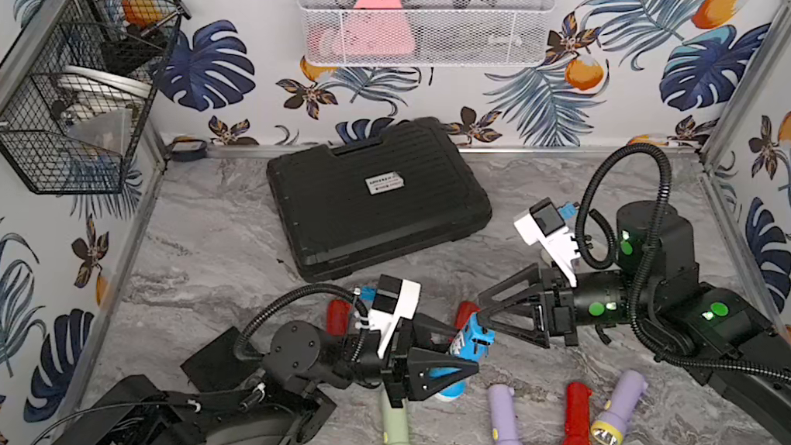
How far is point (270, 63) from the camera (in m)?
1.114
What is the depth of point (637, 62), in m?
1.109
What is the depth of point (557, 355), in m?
0.951
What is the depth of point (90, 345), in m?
1.011
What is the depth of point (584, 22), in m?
1.042
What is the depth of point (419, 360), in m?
0.626
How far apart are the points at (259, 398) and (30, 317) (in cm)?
49.0
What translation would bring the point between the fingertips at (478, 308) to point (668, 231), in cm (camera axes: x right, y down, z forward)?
16.4, -9.0, -11.4
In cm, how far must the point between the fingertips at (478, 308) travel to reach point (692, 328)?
22.1
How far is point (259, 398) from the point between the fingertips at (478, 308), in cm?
25.4
